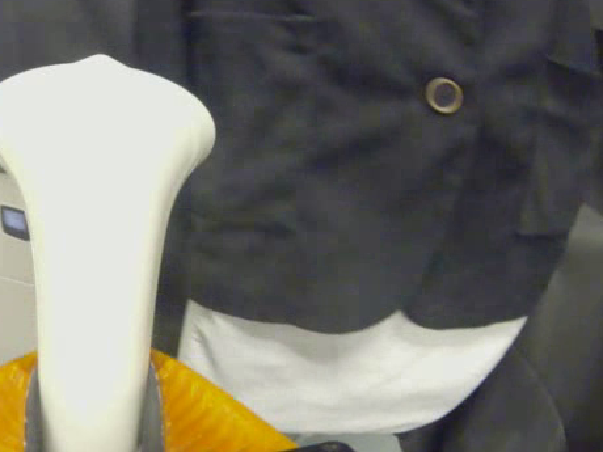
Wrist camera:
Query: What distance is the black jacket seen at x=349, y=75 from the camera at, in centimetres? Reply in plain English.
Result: Maybe 26 cm.
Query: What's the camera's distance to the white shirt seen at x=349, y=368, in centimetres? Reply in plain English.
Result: The white shirt seen at x=349, y=368 sits about 40 cm away.
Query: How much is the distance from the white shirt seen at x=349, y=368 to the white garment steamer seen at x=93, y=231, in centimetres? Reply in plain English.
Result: Roughly 35 cm in a straight line.
